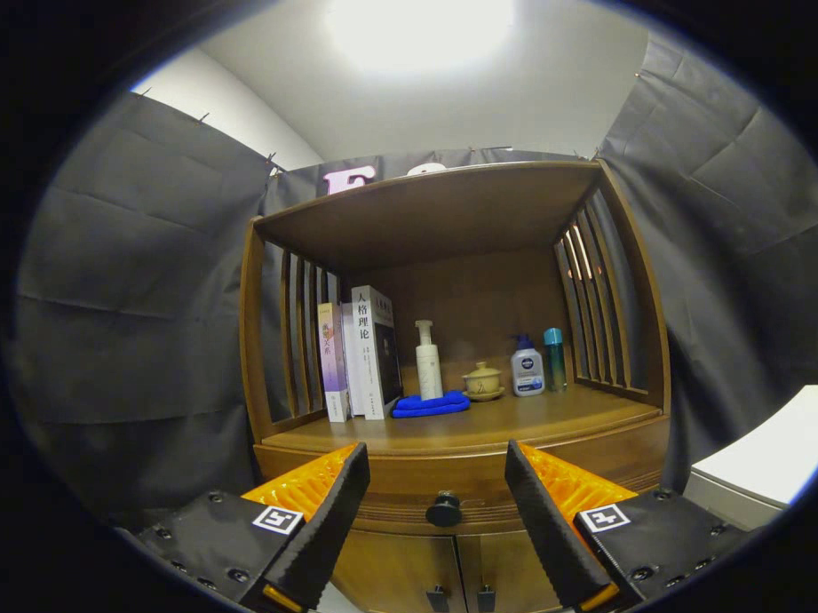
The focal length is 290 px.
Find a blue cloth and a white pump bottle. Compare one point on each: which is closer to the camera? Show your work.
Blue cloth: pixel (413, 407), depth ≈ 46.5 cm
White pump bottle: pixel (424, 352), depth ≈ 55.2 cm
Depths: 46.5 < 55.2
Closer to the camera: blue cloth
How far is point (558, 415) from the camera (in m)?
0.345
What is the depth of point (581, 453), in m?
0.245
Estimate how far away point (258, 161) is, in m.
0.956
